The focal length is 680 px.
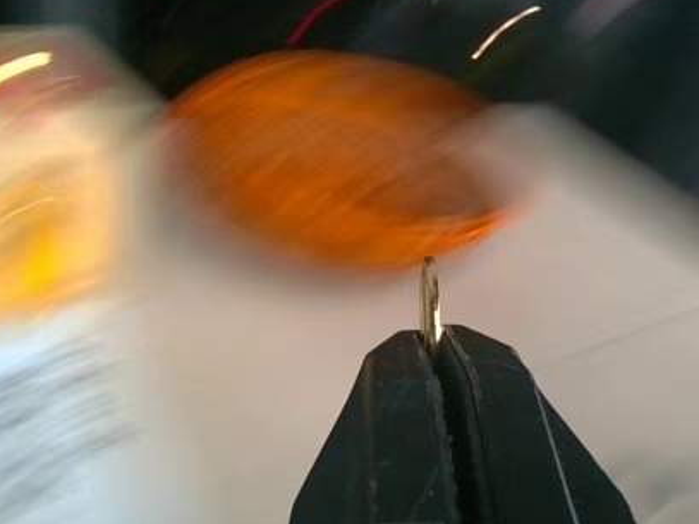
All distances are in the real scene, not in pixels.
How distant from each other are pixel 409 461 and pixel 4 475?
1.026 ft

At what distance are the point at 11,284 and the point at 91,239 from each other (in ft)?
0.162

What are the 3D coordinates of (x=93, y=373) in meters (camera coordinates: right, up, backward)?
(-0.143, -0.063, -0.376)

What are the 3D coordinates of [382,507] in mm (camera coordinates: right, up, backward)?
(3, -22, -60)

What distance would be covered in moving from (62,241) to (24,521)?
0.501 ft

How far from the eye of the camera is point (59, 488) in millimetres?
313

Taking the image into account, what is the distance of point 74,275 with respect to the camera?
1.304ft

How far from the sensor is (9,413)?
344 millimetres

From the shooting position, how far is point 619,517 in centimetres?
6.1

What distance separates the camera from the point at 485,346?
0.279ft

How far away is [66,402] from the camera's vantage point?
0.356 meters

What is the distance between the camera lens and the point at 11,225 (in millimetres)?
356

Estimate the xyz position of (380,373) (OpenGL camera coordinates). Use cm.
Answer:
(0.4, -1.3, -7.8)

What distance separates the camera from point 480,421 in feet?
0.229

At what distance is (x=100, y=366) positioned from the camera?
38.2 centimetres
